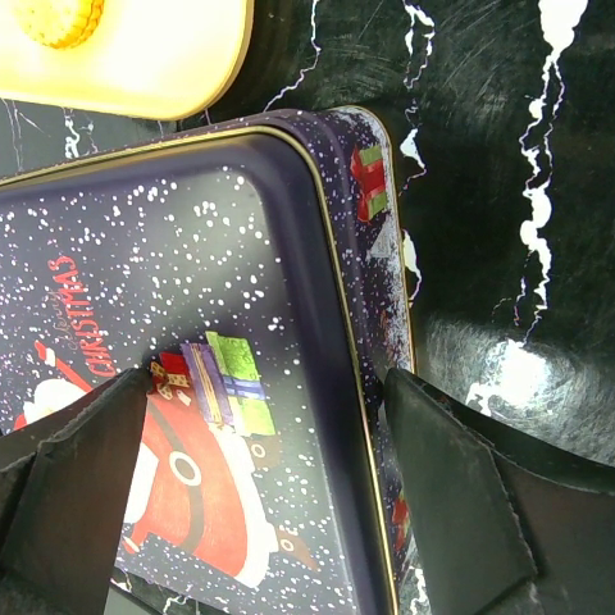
Q1. How far should the hand move laterally to line up with the pale orange tray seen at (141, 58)? In cm, please. Reply in plain English.
A1. Roughly 4.6 centimetres to the left.

Q2. how far do the fingers have to go forward to get to the pale orange tray
In cm, please. Reply in plain English.
A2. Around 11.3 centimetres forward.

